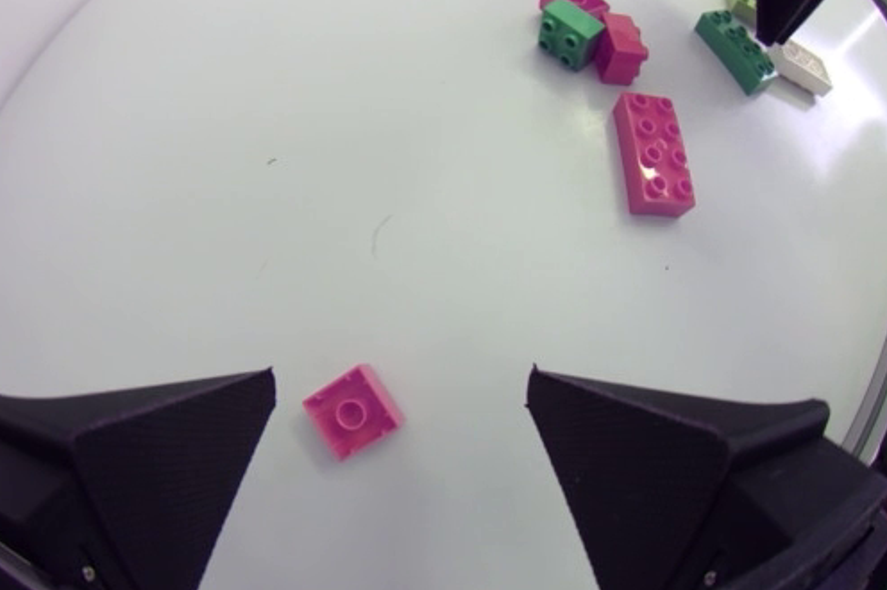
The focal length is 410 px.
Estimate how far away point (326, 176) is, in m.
0.21
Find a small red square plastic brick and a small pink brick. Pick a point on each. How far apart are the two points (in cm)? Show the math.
Small red square plastic brick: at (354, 413), depth ~ 16.4 cm
Small pink brick: at (621, 56), depth ~ 16.9 cm
Gap across the image ~ 22.2 cm
Depth gap = 16.9 - 16.4 = 0.5 cm
Distance = sqrt(gap across the image**2 + depth gap**2) = sqrt(22.2**2 + 0.5**2) = 22.2 cm
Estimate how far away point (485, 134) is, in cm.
19.9
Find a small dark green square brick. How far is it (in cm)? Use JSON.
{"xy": [569, 27], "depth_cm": 17.2}
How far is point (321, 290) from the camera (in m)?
0.20
